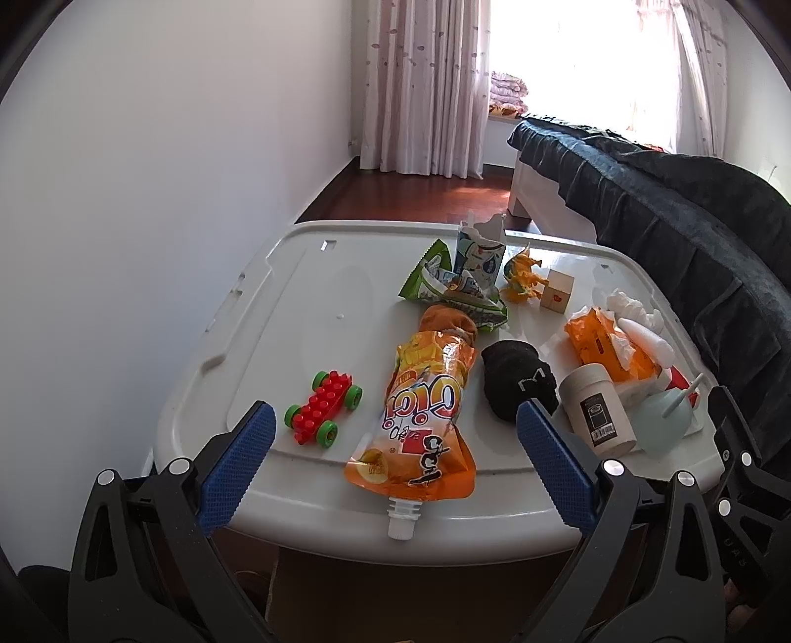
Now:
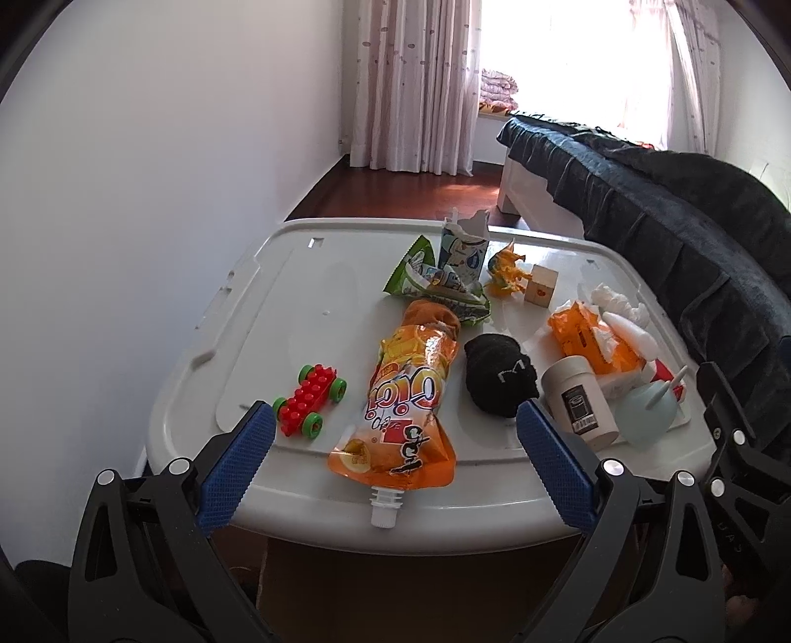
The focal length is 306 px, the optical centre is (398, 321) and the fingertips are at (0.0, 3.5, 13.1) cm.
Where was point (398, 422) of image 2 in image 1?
[417, 432]
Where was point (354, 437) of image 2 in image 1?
[371, 447]
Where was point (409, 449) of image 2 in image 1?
[428, 460]
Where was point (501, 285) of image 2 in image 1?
[517, 290]
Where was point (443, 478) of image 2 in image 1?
[463, 489]
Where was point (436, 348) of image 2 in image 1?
[455, 355]
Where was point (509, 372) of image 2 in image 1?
[529, 381]
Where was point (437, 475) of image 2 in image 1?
[457, 485]
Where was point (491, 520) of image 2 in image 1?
[509, 530]
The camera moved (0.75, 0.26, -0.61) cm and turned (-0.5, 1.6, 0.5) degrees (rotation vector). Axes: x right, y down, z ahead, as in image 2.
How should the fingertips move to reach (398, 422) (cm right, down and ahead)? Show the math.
Same point in image 1: (417, 432)
Lens distortion: too large to triangulate
Depth by eye ≈ 19.0 cm
Right of the camera ≈ 0.0 cm
Down from the camera ≈ 6.5 cm
Offset = (right, down, depth) - fingertips = (0.0, 6.5, 19.0) - (0.0, 3.5, 13.1) = (0.0, 3.0, 5.9) cm
Would the fingertips close on that exact spot? no
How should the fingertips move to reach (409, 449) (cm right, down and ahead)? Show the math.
Same point in image 1: (428, 460)
Lens distortion: too large to triangulate
Depth by eye ≈ 17.9 cm
Right of the camera ≈ 0.7 cm
Down from the camera ≈ 8.0 cm
Offset = (right, down, depth) - fingertips = (0.7, 8.0, 17.9) - (0.0, 3.5, 13.1) = (0.7, 4.5, 4.8) cm
Would the fingertips close on that exact spot? no
